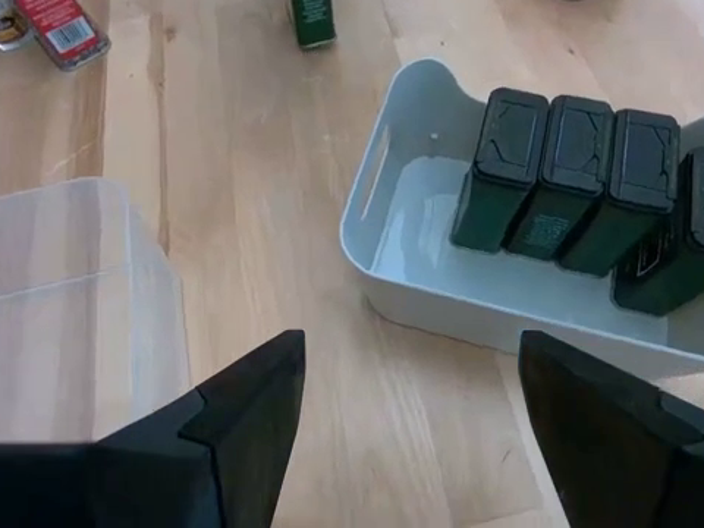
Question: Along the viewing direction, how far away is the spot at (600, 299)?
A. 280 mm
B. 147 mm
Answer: A.

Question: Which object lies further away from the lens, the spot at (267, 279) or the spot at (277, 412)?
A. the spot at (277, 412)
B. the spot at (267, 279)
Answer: B.

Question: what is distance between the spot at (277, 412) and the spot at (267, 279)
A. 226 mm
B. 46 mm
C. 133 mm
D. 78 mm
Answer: A.

